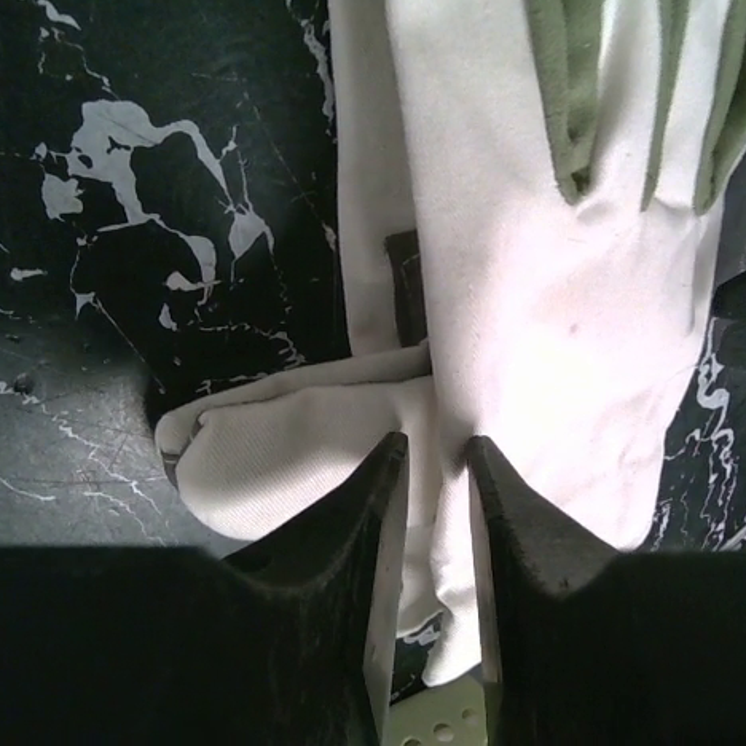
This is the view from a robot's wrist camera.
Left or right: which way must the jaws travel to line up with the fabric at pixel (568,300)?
right

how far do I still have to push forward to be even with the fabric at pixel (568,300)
~0.033 metres

